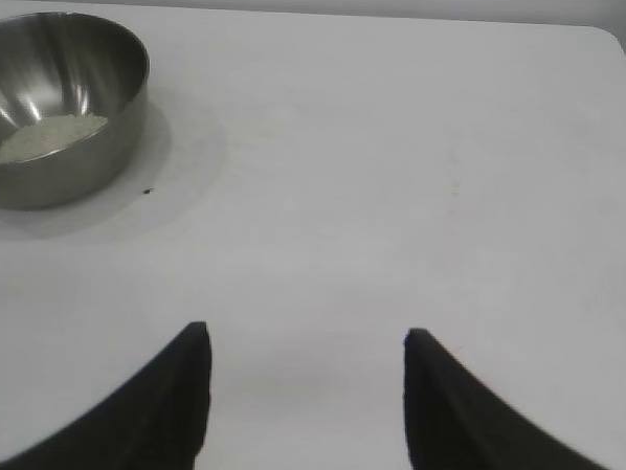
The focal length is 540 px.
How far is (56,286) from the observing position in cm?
37.4

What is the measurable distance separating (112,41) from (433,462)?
1.414ft

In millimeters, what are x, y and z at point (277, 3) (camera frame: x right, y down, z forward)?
(-39, -261, 603)

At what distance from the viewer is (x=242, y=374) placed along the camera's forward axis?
1.101ft

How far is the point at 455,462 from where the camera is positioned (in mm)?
88

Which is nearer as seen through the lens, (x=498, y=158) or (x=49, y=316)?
(x=49, y=316)

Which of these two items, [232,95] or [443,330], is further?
[232,95]

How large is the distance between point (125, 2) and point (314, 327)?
0.475 m

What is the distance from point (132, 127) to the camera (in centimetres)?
39.7

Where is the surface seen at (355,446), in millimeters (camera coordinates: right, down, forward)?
(24, 121, 311)

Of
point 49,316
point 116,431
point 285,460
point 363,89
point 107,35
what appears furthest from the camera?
point 363,89

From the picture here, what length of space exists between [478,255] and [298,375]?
0.156m

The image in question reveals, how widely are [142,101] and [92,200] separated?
88 millimetres

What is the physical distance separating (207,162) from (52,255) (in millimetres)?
137

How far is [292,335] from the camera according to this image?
350 millimetres

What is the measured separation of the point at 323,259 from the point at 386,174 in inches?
3.89

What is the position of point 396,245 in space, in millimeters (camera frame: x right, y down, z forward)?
(61, 8, 392)

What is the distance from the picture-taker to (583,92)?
501 millimetres

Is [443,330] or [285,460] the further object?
[443,330]

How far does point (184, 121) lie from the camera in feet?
1.569

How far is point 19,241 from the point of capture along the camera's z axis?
15.69 inches

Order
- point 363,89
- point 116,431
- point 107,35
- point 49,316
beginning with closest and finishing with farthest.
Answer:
point 116,431 → point 49,316 → point 107,35 → point 363,89

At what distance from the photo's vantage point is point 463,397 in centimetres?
9.2
